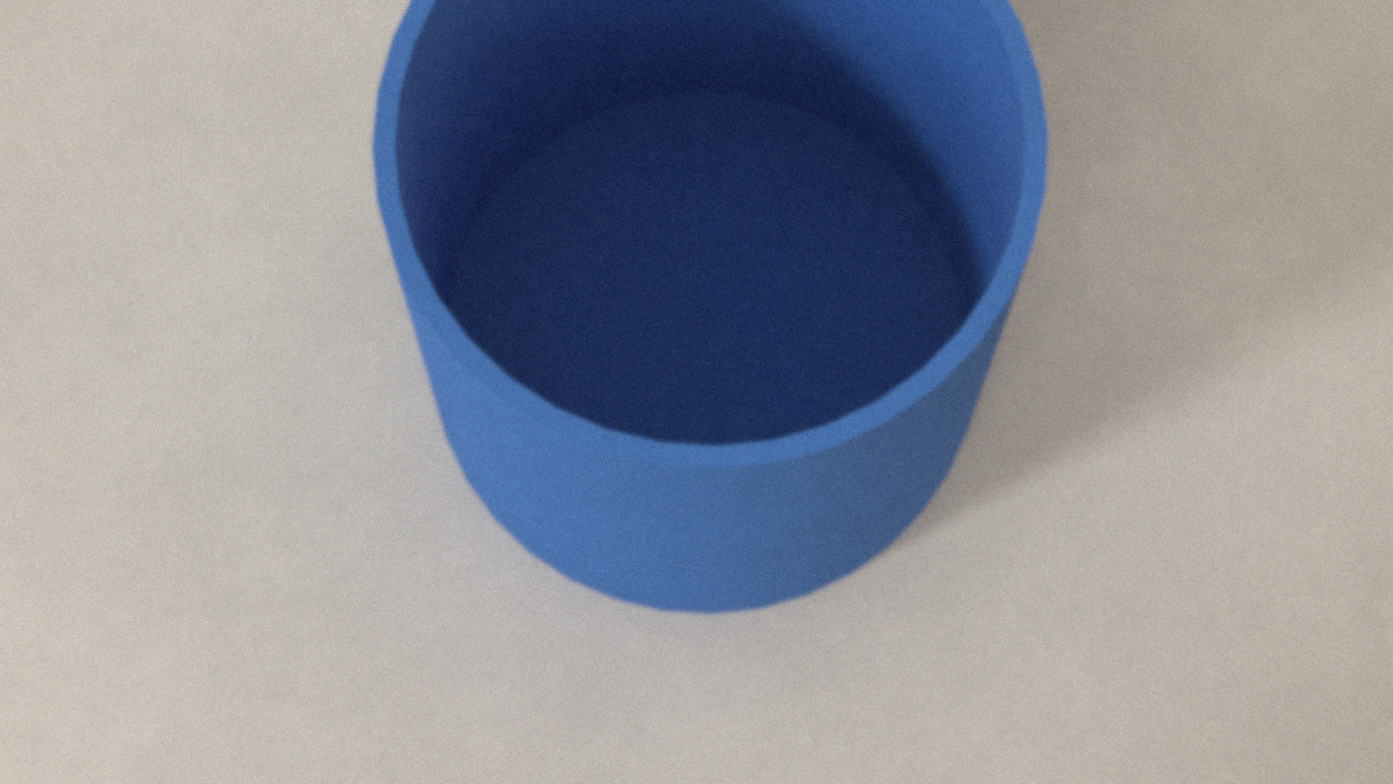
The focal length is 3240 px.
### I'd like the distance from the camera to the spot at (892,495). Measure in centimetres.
~47.4 centimetres.

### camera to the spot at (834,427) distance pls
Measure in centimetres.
~41.9 centimetres.

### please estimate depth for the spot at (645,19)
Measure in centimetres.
~49.8 centimetres.

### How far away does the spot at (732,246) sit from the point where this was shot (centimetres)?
~52.6 centimetres.

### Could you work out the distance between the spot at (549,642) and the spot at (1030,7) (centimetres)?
~13.3 centimetres.

